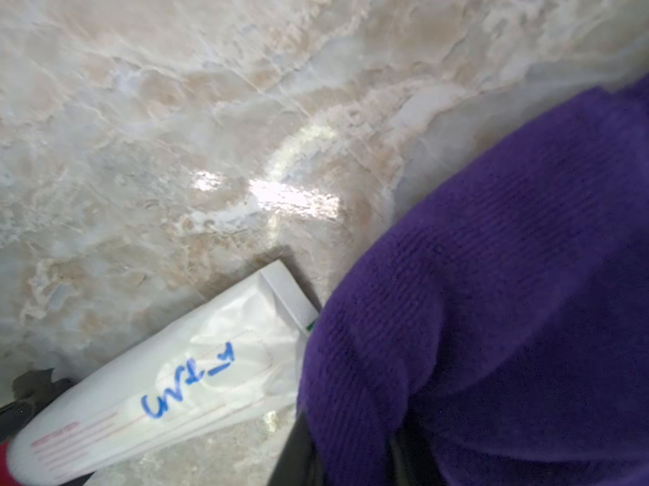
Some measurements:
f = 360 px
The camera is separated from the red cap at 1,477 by 13.6 centimetres.
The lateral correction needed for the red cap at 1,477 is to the left.
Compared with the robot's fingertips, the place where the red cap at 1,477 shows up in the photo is lower.
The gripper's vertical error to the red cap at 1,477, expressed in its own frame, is 6.1 centimetres down.
